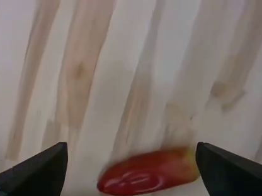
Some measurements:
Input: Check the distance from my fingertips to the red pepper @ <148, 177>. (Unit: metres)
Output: 0.130 m
